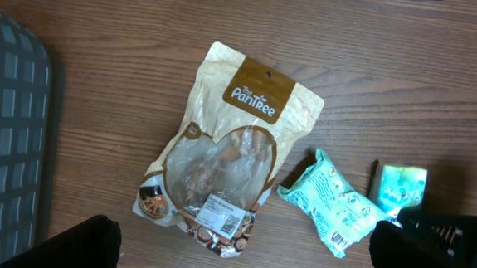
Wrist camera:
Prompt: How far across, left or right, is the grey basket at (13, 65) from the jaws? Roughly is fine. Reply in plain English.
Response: 21 cm to the left, more or less.

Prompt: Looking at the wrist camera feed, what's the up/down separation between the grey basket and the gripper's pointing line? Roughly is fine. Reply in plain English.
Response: Target offset 2 cm up.

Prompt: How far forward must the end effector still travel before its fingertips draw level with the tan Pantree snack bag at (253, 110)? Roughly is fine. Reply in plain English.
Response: Around 22 cm forward.

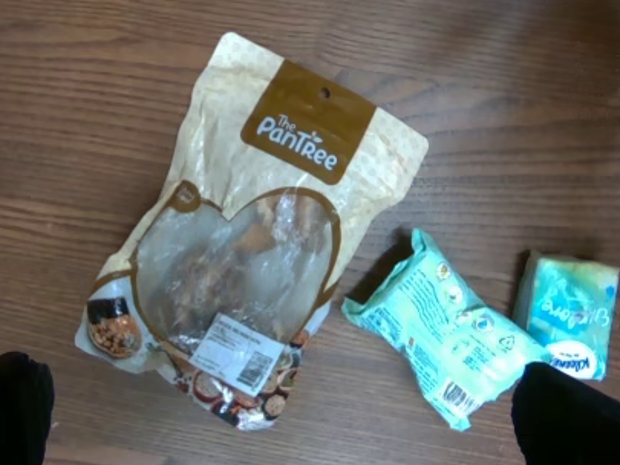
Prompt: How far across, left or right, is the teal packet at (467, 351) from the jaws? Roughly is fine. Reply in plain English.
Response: 12 cm to the right, more or less.

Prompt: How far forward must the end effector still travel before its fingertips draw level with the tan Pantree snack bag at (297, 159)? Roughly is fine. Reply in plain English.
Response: Around 22 cm forward.

